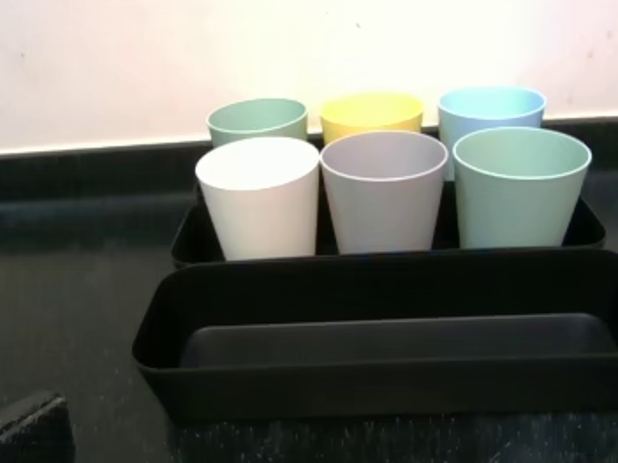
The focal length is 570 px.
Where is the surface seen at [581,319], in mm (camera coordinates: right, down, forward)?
(157, 51, 324)

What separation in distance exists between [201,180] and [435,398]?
178 mm

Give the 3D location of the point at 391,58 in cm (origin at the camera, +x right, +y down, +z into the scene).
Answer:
(6.5, -13.4, 45.2)

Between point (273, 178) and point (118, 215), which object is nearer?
point (273, 178)

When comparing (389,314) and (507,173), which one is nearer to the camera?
(389,314)

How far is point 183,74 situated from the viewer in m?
0.464

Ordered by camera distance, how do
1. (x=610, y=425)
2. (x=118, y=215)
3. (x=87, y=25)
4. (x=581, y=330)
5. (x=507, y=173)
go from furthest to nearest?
(x=118, y=215), (x=87, y=25), (x=507, y=173), (x=581, y=330), (x=610, y=425)

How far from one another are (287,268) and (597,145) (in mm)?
301

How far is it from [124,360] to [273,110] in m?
0.222

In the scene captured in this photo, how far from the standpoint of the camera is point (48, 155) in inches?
19.24

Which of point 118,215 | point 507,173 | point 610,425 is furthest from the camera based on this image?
point 118,215

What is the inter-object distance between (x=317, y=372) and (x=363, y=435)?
0.141 ft

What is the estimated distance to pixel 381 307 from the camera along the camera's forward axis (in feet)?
1.096

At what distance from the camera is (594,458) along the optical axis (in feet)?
0.823

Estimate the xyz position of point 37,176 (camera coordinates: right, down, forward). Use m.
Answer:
(-0.235, -0.047, 0.499)

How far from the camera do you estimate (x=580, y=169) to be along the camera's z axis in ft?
0.996

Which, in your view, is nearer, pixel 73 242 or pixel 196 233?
pixel 196 233

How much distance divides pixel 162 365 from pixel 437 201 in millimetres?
179

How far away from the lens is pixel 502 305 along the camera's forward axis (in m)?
0.329

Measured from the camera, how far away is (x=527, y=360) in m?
0.249

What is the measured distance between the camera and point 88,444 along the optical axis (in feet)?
0.927

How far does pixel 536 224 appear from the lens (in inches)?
12.56

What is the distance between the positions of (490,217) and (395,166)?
0.075m
